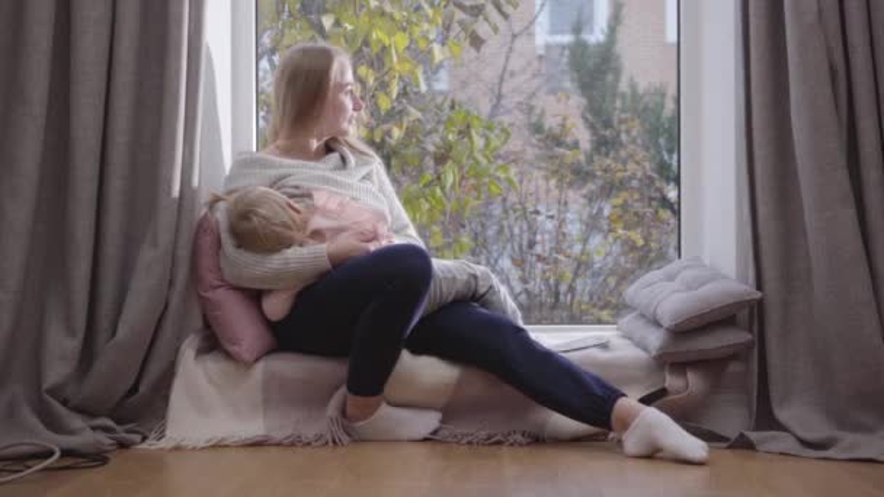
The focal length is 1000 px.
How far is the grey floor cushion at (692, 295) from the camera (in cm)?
237.9
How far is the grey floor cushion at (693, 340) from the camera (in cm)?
235.7
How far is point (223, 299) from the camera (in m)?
2.38
